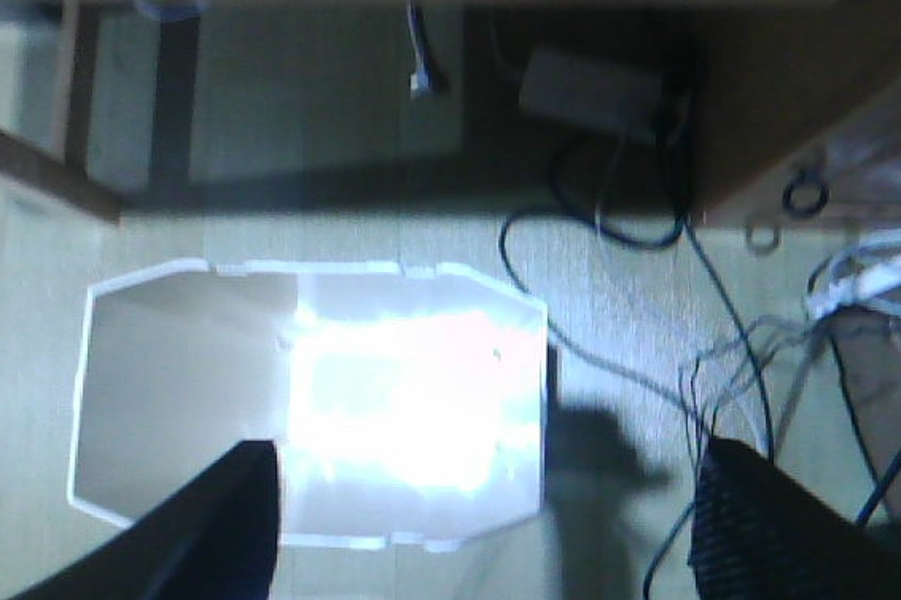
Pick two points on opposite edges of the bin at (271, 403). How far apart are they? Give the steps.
Actual span ≈ 31.7 cm
Opposite edges: (75, 398), (545, 410)
Span in the image = √((545 − 75)² + (410 − 398)²) = 470 px
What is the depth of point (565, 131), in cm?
103.6
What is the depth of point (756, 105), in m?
0.79
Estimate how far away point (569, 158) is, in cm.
103.4
